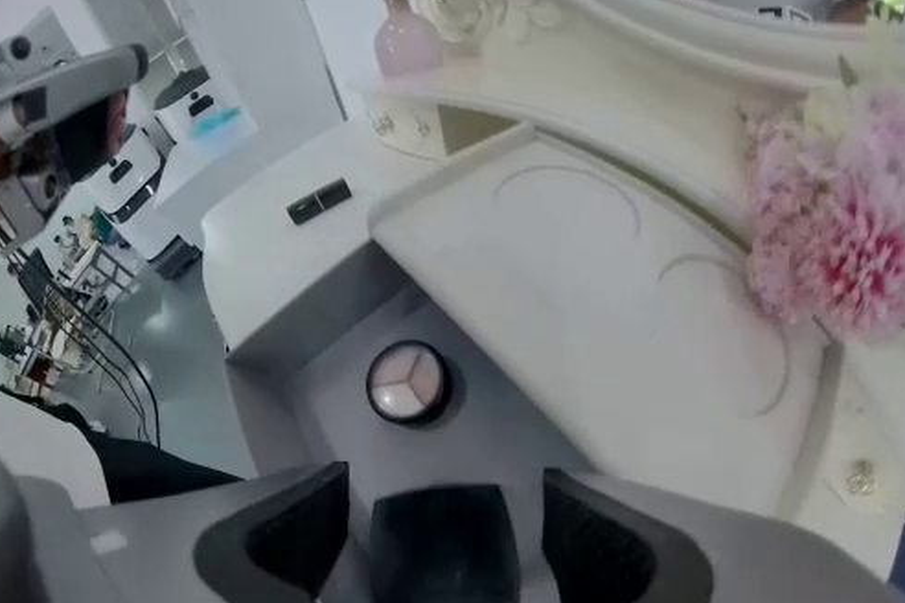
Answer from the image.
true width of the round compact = 5 centimetres.
